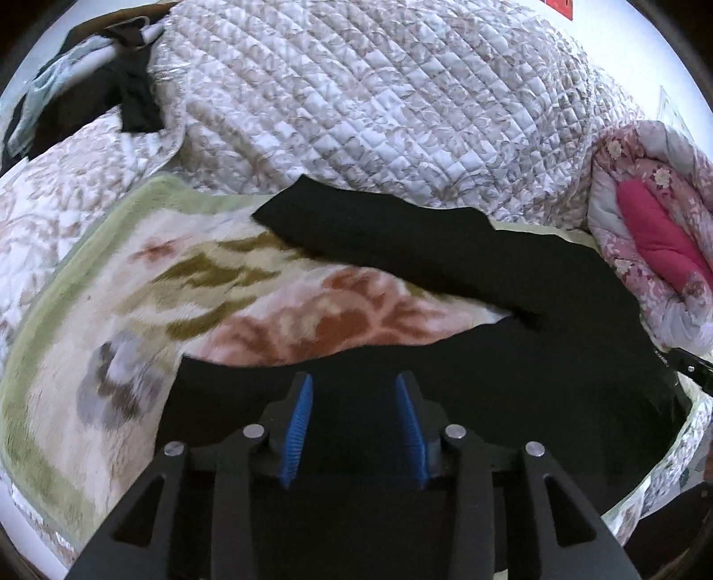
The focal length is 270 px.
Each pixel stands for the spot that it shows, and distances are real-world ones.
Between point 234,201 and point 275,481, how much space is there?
0.384m

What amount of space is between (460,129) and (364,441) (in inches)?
18.17

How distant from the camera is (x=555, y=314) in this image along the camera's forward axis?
24.9cm

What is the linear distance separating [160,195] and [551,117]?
2.180ft

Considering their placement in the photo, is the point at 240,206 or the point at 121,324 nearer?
the point at 121,324

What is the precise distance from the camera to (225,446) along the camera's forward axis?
0.221 ft

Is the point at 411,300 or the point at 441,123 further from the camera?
the point at 441,123

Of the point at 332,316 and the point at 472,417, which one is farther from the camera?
the point at 332,316

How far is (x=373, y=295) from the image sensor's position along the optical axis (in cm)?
25.1

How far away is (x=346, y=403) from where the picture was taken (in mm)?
156

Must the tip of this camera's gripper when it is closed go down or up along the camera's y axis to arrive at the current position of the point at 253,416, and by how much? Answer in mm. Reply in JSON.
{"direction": "down", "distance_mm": 29}

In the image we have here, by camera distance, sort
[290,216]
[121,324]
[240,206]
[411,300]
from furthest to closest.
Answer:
1. [240,206]
2. [290,216]
3. [411,300]
4. [121,324]

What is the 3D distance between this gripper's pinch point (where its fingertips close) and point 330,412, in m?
0.035

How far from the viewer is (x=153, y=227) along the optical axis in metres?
0.266

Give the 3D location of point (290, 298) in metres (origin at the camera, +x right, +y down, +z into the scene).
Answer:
(-0.059, -0.007, 0.257)

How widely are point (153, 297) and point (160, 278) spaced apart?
0.067ft

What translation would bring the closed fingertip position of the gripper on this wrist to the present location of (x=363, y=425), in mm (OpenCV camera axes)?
(7, 32, 12)

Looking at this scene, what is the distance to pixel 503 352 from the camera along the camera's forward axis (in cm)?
21.4

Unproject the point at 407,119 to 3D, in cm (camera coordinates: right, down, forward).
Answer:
(8.9, -30.0, 35.9)

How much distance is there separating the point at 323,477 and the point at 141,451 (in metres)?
0.118

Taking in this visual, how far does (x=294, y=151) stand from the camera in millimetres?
370

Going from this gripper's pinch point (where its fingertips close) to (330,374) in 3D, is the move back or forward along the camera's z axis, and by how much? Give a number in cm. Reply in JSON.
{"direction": "forward", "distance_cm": 4.7}

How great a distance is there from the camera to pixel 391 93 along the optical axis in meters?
0.338

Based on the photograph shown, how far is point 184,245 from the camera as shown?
0.248 meters

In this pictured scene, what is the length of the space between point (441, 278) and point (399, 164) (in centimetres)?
22.9

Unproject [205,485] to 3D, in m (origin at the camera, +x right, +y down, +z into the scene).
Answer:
(-0.046, 0.056, 0.063)

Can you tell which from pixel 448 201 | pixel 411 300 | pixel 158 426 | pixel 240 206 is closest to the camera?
pixel 158 426
